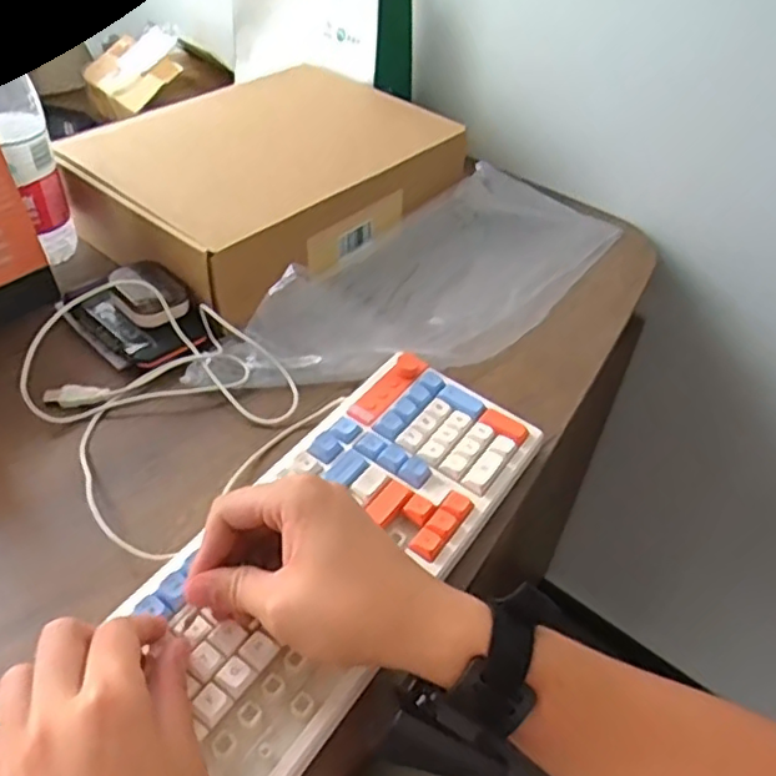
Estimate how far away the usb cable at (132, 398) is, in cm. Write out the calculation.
Edge pixels: (97, 524), (277, 358)
Physical size ≈ 19.2 cm
Apparent size = √((277 - 97)² + (524 - 358)²) = 245 px
Focal length ≈ 710 px
Depth = focal length × physical size / apparent size = 710 × 19.2 / 245 = 55.6 cm
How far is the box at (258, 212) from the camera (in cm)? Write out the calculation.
Edge pixels: (91, 246), (466, 128)
Physical size ≈ 41.6 cm
Apparent size = √((466 - 91)² + (246 - 128)²) = 393 px
Depth = focal length × physical size / apparent size = 710 × 41.6 / 393 = 75.2 cm
